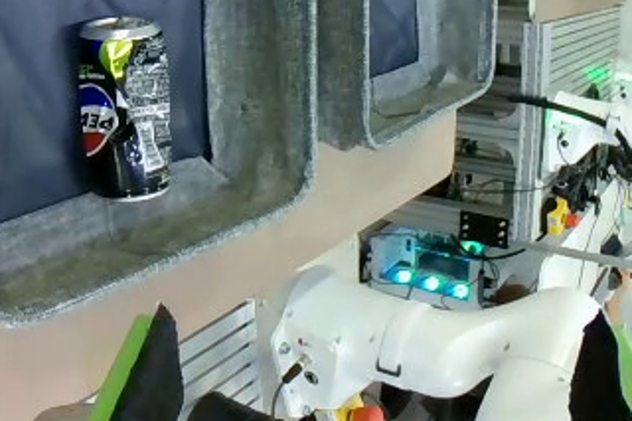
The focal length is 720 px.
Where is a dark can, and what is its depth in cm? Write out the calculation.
Pixel: (123, 72)
Edges: (121, 16), (127, 198)
Apparent size = √((127 - 121)² + (198 - 16)²) = 182 px
Actual size ≈ 11.4 cm
Distance = focal length × actual size / apparent size = 720 × 11.4 / 182 = 45.1 cm
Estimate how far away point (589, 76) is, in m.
2.208
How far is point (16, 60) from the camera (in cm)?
39.9
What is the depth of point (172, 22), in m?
0.500
